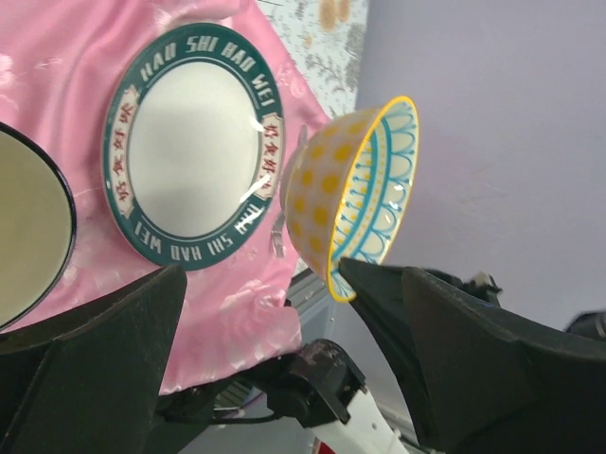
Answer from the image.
How far away does the point at (418, 199) sit from the point where this was shot (cm)? Just the number. -> 58.8
Work out how far the point at (219, 210) is from the point at (128, 307). Use cm. Just the number. -> 25.8
how far away is the point at (128, 307) from the camera in this shot
Use cm. Just the number. -> 10.1
How far off is the point at (418, 199) from the point at (474, 208) (cm)? Just the number. -> 8.4
Pick the farther one: the point at (399, 241) or the point at (219, 210). -> point at (399, 241)
What depth does the camera see the point at (474, 208) at (cm)? Just the number. -> 54.7
What's the 3D distance the point at (306, 296) to the point at (399, 241) (cm)? Just the number. -> 18.1
I need to know: is the point at (306, 296) over 40 centimetres from the camera? -> yes
